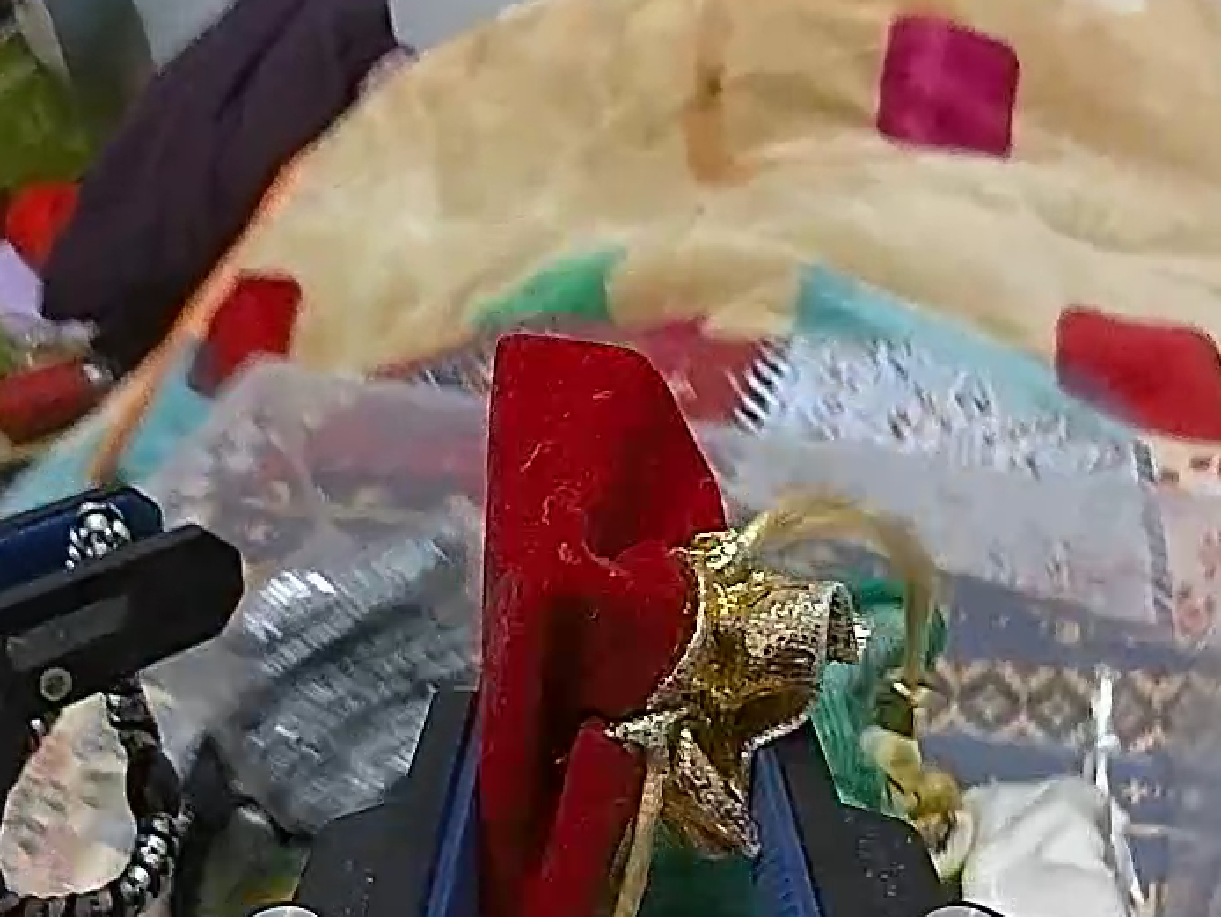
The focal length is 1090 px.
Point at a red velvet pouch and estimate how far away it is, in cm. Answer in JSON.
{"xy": [593, 495], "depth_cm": 11.5}
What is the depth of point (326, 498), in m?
0.314
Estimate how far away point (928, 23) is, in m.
0.612
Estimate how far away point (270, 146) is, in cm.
79.8
